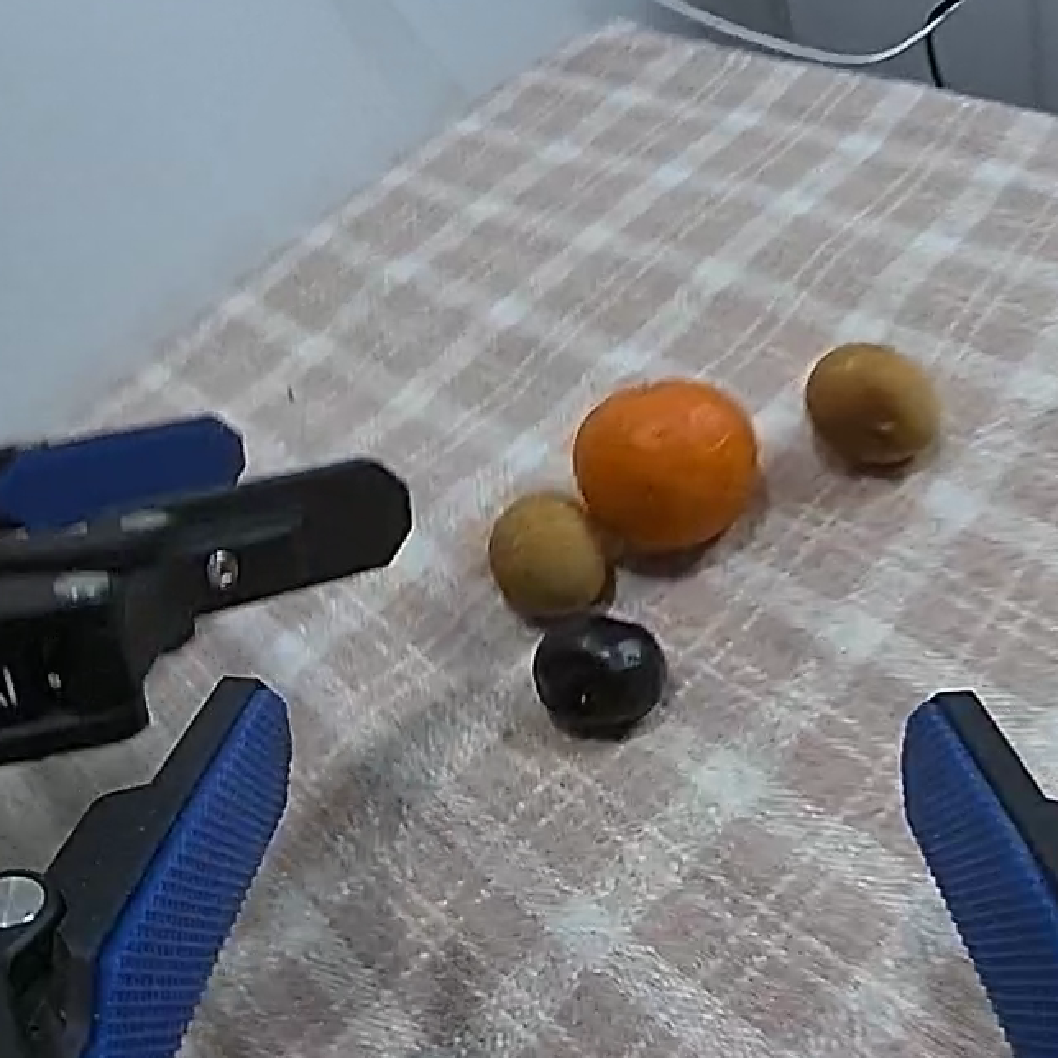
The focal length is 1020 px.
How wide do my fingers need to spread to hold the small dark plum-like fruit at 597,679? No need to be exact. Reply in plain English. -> A gripper closing on the small dark plum-like fruit at 597,679 needs an opening of about 1 inch.
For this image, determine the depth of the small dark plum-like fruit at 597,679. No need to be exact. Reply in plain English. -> Relative to the camera, the small dark plum-like fruit at 597,679 sits at a depth of 7 inches.
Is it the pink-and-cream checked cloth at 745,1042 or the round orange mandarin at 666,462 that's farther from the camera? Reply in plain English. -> Comparing how far the pink-and-cream checked cloth at 745,1042 and the round orange mandarin at 666,462 are from the camera, the farther is the round orange mandarin.
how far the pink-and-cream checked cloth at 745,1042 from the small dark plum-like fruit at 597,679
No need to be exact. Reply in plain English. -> The segment joining the pink-and-cream checked cloth at 745,1042 and the small dark plum-like fruit at 597,679 has a length of 3 inches.
